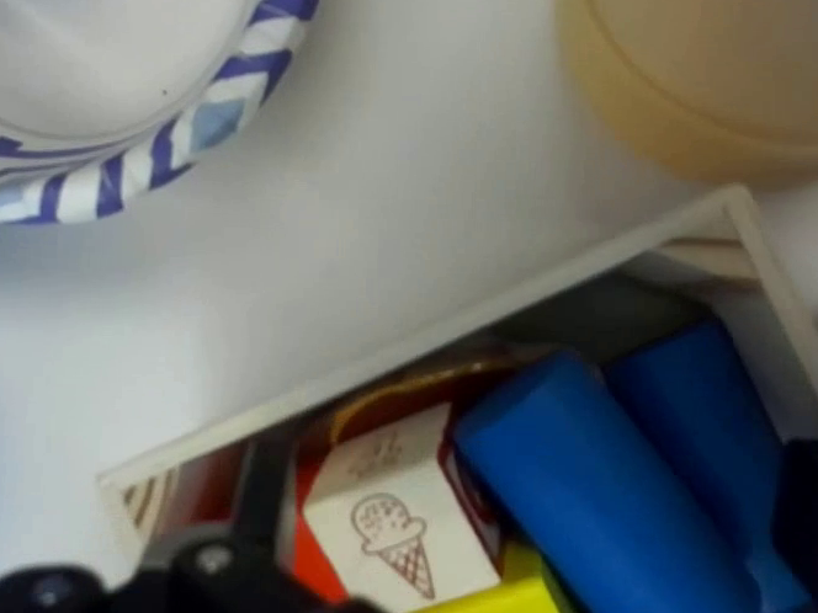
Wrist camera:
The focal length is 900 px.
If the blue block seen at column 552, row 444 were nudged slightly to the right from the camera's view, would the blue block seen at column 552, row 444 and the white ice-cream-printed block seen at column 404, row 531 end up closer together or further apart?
further apart
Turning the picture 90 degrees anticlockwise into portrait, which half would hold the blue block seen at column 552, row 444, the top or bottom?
top
